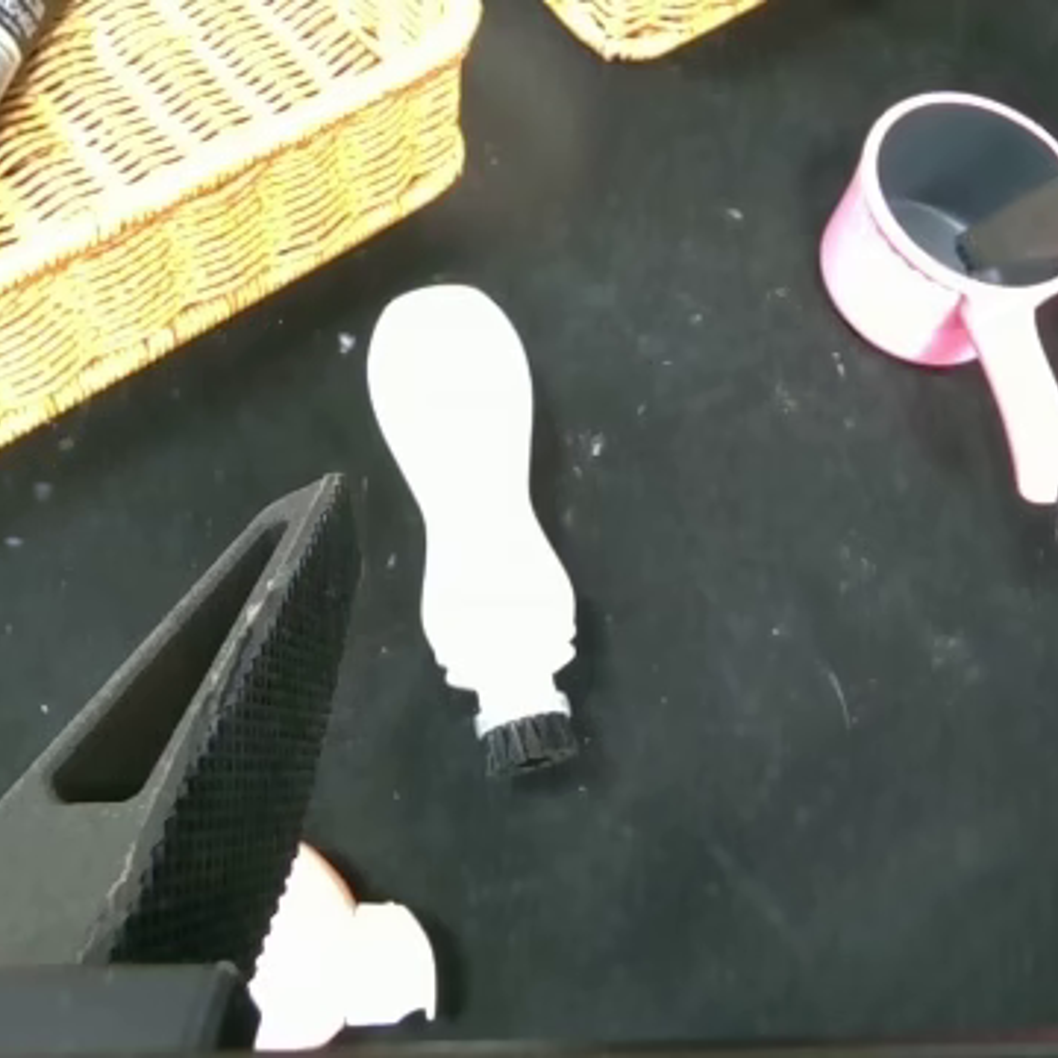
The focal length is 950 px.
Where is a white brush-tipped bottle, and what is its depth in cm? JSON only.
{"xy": [451, 377], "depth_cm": 28.7}
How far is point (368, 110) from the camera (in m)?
0.29
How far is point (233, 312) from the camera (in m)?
0.32
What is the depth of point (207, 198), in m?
0.27
